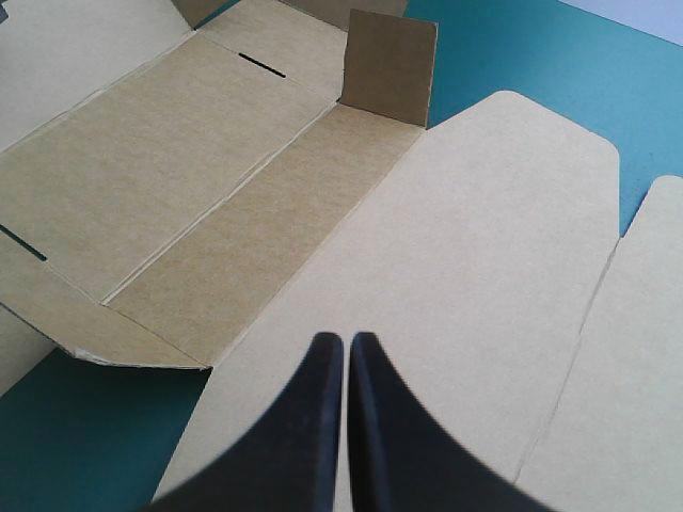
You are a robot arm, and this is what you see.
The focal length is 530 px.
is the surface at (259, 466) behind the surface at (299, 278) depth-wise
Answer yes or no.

No.

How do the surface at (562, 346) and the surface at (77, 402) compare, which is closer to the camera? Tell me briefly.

the surface at (77, 402)

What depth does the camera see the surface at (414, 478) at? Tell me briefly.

About 6.7 centimeters from the camera.

